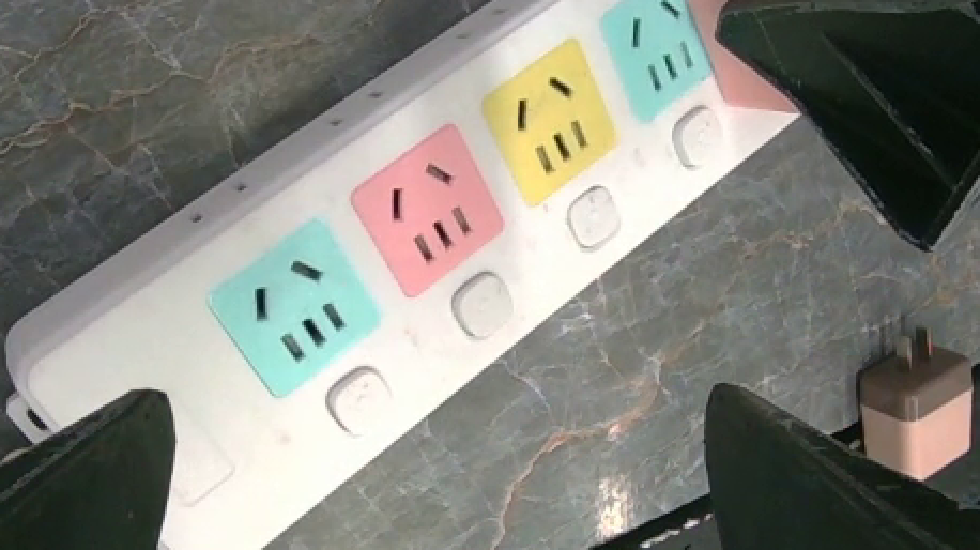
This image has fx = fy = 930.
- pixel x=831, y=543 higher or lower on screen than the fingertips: lower
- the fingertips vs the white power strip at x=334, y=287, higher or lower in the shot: lower
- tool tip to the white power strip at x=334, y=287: 8.5 centimetres
